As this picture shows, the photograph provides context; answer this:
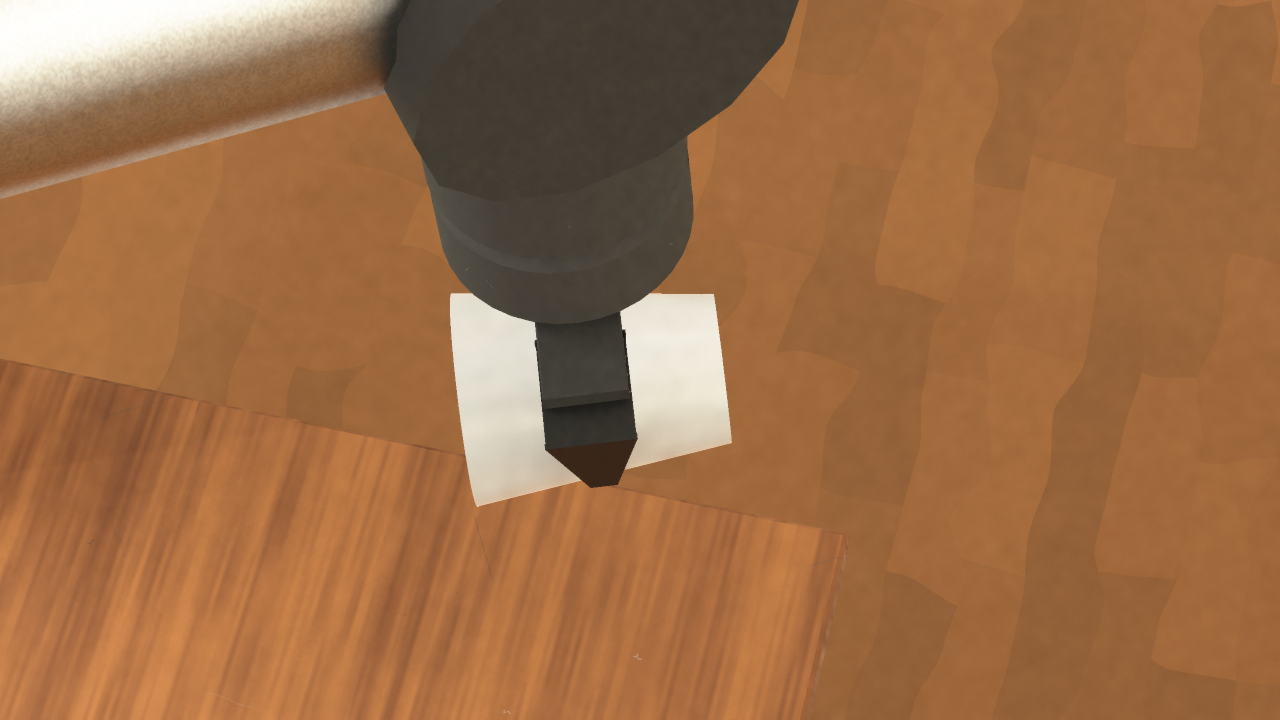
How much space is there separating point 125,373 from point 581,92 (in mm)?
1329

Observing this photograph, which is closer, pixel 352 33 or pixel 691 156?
pixel 352 33

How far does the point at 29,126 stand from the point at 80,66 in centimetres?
1.8

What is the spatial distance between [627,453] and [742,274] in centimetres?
118.6

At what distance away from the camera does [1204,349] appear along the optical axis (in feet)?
7.166

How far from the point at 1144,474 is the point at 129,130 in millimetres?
1375

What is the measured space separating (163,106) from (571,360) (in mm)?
204

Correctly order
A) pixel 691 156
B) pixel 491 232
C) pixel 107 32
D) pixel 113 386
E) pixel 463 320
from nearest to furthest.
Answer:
pixel 107 32, pixel 491 232, pixel 463 320, pixel 113 386, pixel 691 156

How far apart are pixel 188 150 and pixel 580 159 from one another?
137.2cm

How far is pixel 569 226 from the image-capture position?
0.970m

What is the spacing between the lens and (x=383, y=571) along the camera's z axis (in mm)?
1392

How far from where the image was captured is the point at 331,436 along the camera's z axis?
4.660 ft

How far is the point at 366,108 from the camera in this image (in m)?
2.270

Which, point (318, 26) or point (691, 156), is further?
point (691, 156)

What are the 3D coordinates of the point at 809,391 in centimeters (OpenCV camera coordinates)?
(10.0, 1.9, 217.1)

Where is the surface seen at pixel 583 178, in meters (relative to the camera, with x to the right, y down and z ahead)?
(-0.014, -0.045, 0.919)

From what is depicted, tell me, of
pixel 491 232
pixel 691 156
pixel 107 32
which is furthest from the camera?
pixel 691 156

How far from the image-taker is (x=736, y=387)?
217.3cm

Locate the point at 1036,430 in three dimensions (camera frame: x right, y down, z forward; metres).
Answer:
(0.233, 0.041, 2.158)

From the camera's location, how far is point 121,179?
224.6cm

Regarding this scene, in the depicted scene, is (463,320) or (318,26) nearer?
(318,26)

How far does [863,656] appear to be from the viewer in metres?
2.088

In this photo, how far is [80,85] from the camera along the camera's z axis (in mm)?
820
